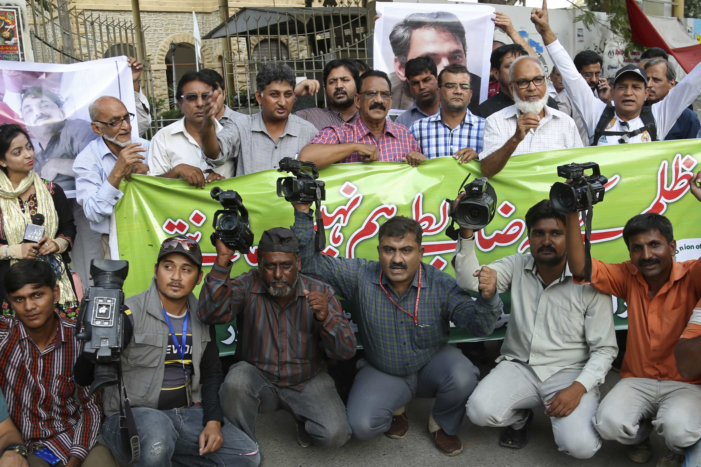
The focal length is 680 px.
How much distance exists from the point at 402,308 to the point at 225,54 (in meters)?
11.6

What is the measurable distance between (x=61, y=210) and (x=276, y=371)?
1740 mm

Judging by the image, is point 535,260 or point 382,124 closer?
point 535,260

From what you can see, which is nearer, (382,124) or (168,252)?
(168,252)

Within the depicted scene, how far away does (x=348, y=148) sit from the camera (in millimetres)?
4402

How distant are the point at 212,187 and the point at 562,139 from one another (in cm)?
241

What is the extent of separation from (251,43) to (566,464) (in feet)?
68.4

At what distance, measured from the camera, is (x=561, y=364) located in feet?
12.5

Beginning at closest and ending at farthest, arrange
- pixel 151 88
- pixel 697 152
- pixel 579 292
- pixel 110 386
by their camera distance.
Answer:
pixel 110 386 < pixel 579 292 < pixel 697 152 < pixel 151 88

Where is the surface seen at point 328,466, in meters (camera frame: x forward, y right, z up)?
(3.71, -0.12, -1.28)

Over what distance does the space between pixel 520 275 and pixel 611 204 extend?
103cm

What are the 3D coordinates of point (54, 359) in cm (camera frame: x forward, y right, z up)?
(333, -141, -60)

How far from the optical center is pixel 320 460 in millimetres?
3781

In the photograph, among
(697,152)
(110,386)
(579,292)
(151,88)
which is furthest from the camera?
(151,88)

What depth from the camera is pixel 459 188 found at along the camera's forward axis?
14.9 feet

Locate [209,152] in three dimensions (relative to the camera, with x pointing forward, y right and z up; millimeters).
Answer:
(4594, -928, 536)

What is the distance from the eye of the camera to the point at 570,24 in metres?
11.9

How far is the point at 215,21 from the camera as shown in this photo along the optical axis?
72.6 feet

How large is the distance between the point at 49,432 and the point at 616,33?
11.2 meters

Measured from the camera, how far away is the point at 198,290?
4.45 meters

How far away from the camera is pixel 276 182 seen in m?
4.26

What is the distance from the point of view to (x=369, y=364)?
4.09 meters

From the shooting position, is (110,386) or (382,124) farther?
(382,124)
